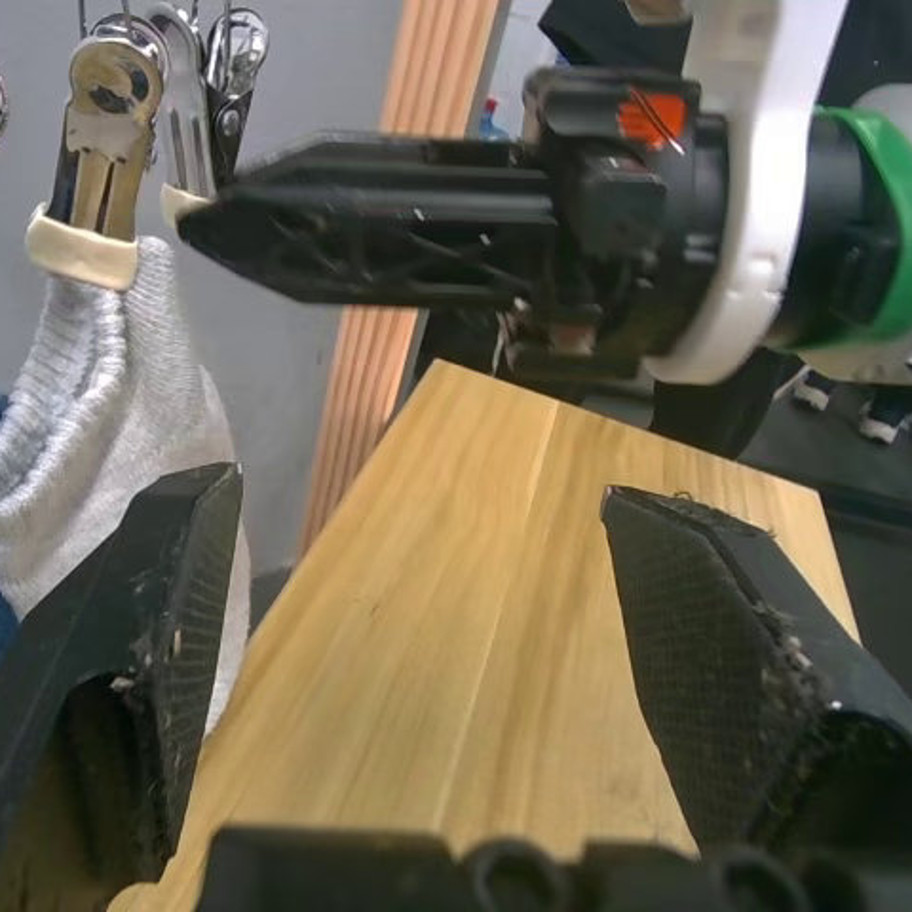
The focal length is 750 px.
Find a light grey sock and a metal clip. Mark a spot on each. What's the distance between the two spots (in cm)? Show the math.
Light grey sock: at (99, 346), depth ≈ 14.0 cm
Metal clip: at (116, 71), depth ≈ 11.9 cm
Offset across the image ≈ 4.3 cm
Depth offset = 14.0 − 11.9 = 2.1 cm
Distance = √(offset across the image² + depth offset²) = √(4.3² + 2.1²) = 4.8 cm
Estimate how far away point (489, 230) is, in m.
0.13
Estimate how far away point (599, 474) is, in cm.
46.5
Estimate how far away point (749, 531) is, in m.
0.08
